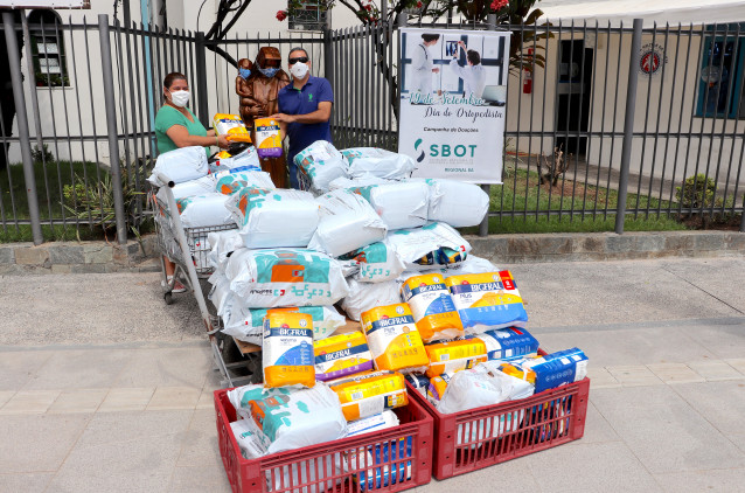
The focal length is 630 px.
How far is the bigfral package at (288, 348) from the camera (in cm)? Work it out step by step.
Edges: (288, 309), (288, 385)
Real span ≈ 33.7 cm
Span in pixels = 385 - 309 = 76 px
Depth = focal length · real span / span in pixels = 630 · 33.7 / 76 = 279.4 cm
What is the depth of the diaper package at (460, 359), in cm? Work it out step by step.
Edges: (429, 361), (487, 351)
Real span ≈ 30.3 cm
Span in pixels = √((487 - 429)² + (361 - 351)²) = 59 px
Depth = focal length · real span / span in pixels = 630 · 30.3 / 59 = 323.5 cm
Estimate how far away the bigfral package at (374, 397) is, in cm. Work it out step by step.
Edges: (340, 403), (405, 383)
Real span ≈ 31.3 cm
Span in pixels = √((405 - 340)² + (403 - 383)²) = 68 px
Depth = focal length · real span / span in pixels = 630 · 31.3 / 68 = 290.0 cm
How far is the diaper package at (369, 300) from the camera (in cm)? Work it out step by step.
Edges: (341, 301), (401, 301)
Real span ≈ 33.5 cm
Span in pixels = 401 - 341 = 60 px
Depth = focal length · real span / span in pixels = 630 · 33.5 / 60 = 351.8 cm
